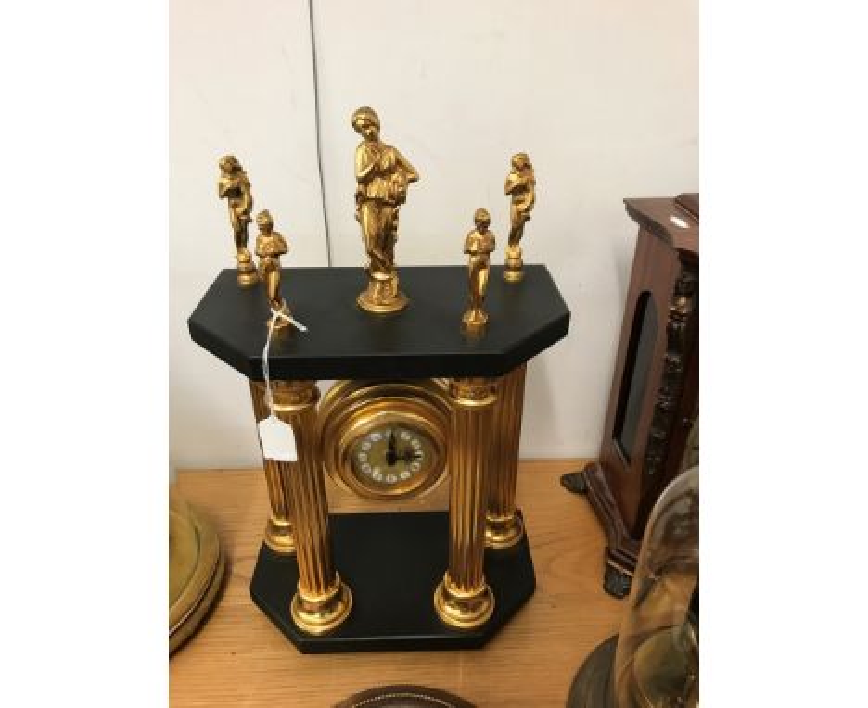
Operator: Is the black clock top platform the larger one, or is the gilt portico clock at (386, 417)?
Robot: the gilt portico clock
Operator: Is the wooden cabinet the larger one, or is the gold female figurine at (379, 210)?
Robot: the wooden cabinet
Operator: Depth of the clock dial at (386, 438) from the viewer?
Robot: about 65.0 cm
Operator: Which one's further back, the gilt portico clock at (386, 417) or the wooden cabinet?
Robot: the wooden cabinet
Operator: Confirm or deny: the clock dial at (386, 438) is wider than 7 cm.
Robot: yes
